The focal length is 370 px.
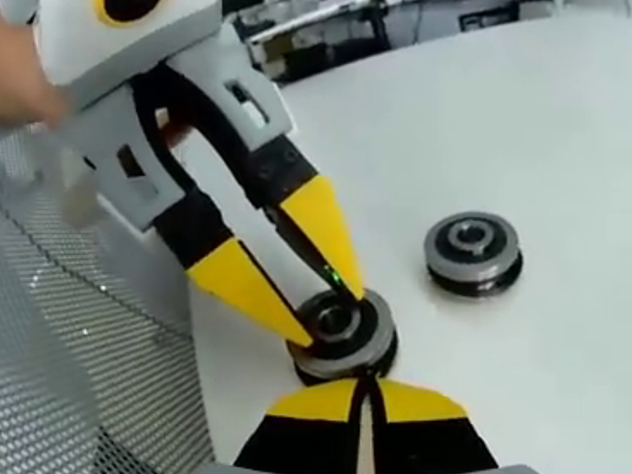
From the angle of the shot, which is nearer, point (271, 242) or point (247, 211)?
point (271, 242)

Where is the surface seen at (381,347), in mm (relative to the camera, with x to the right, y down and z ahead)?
(22, 39, 124)

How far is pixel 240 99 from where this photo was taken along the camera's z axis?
0.450ft

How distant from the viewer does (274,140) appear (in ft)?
0.443

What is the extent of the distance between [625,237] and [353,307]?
14.1 cm

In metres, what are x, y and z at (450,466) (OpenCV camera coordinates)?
(0.025, 0.048, 0.060)

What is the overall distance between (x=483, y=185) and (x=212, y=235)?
0.164m

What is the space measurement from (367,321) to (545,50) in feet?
1.800

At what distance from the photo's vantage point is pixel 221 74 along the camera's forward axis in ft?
0.424

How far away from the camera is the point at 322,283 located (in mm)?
182

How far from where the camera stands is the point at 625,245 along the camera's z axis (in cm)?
13.0

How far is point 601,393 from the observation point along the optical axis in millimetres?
89

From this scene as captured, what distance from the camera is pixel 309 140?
0.344 meters

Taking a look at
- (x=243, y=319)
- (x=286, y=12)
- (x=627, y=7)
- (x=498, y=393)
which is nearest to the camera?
(x=498, y=393)

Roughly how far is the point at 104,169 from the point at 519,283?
6.84 inches

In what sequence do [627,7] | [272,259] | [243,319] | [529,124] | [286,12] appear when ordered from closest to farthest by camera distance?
1. [243,319]
2. [272,259]
3. [529,124]
4. [627,7]
5. [286,12]

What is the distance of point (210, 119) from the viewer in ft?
0.455

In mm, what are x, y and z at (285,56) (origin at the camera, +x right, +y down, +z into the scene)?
(-287, -1450, 2695)

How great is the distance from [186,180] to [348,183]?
147 mm

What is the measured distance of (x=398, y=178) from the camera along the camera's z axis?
24.0 cm

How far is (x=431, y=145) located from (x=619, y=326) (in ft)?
0.651

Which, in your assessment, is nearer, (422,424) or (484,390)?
(422,424)

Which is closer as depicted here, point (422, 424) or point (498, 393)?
point (422, 424)
